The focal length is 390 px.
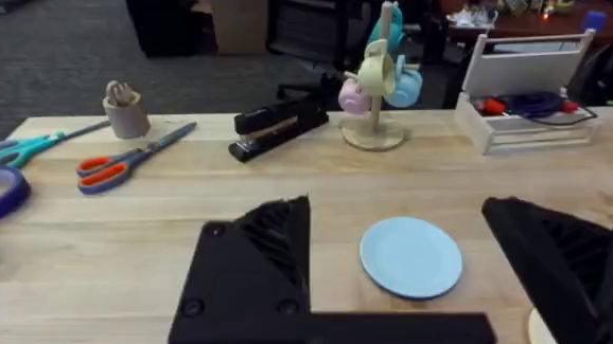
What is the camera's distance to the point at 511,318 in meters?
0.39

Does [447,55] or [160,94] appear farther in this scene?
[447,55]

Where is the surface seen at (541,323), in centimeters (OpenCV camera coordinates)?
(23.3, 15.0, 37.8)

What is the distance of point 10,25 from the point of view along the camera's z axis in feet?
12.24

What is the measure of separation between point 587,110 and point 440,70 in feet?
7.52

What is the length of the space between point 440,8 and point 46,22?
3850 millimetres

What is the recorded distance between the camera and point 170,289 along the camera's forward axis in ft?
1.38

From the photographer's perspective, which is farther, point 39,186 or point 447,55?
point 447,55

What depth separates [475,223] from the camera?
0.49 meters

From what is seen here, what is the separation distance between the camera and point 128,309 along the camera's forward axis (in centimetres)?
40.1

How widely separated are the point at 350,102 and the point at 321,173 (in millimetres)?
127

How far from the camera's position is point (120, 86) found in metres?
0.59

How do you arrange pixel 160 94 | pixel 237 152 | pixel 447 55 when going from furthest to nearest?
pixel 447 55, pixel 160 94, pixel 237 152

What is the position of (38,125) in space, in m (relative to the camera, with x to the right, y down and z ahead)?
(-0.471, -0.082, 0.684)

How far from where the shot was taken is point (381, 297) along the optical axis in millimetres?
407

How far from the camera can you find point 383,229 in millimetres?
473

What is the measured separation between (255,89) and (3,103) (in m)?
1.63

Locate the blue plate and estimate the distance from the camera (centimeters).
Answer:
[410,255], 44.4 centimeters
